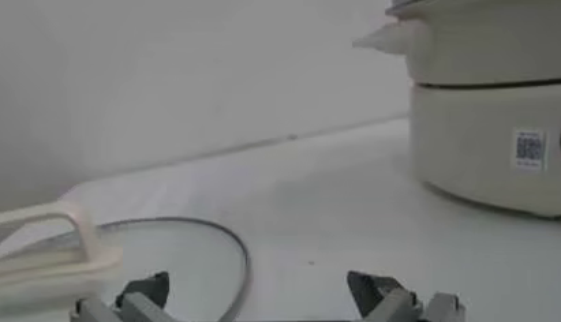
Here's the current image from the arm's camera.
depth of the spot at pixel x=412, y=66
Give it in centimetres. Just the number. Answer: 34.4
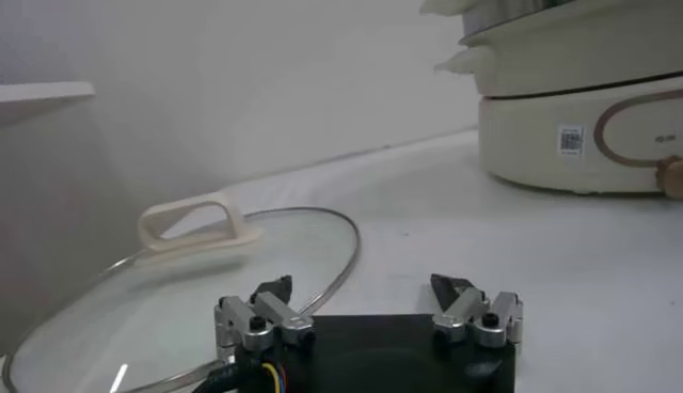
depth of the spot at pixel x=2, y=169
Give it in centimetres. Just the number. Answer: 70.3
